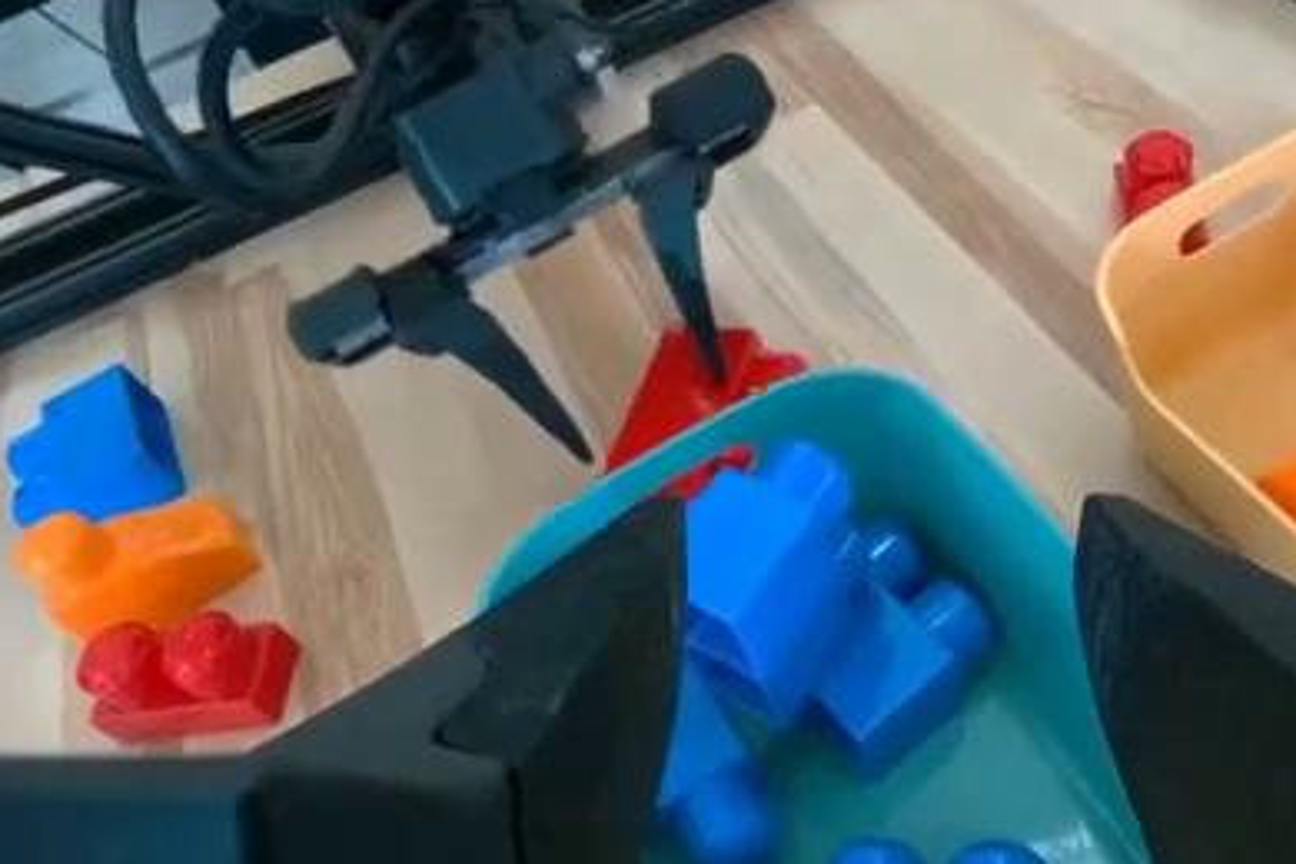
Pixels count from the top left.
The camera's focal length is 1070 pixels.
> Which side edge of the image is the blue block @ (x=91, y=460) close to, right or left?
left
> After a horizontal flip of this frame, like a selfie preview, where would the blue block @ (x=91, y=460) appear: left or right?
right
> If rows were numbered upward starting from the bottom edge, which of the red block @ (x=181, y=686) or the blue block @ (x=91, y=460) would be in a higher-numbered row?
the blue block
